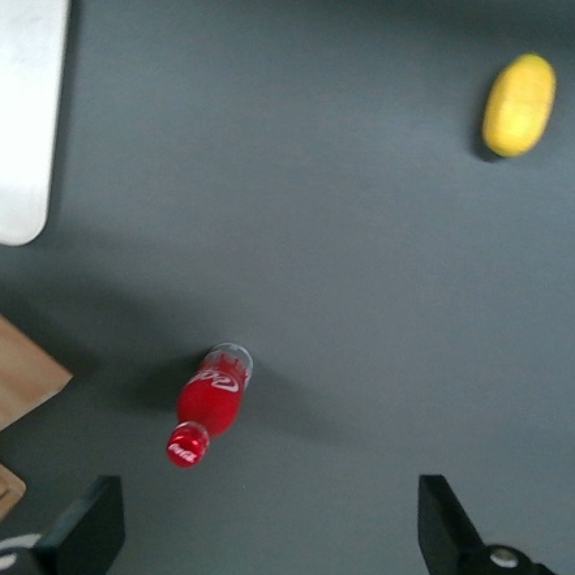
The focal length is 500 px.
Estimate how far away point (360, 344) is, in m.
0.543
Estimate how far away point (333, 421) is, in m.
0.565
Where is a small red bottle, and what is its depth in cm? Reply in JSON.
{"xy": [214, 391], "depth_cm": 43.3}
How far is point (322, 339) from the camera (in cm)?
54.3
